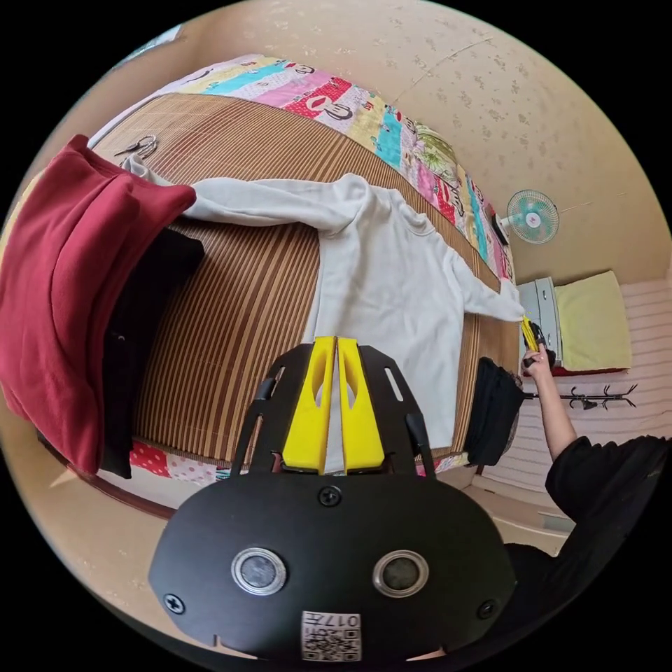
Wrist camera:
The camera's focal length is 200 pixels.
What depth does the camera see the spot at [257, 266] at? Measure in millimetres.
309 millimetres
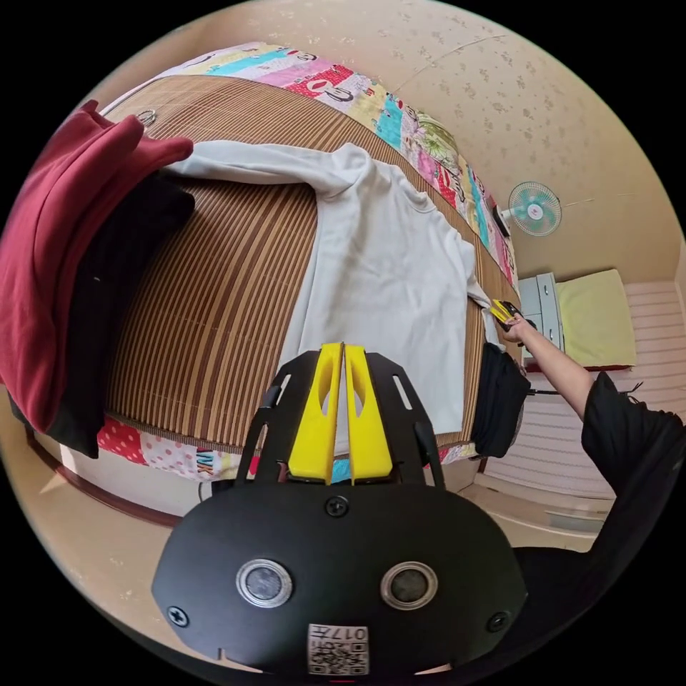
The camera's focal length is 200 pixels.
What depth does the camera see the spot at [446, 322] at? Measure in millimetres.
471 millimetres
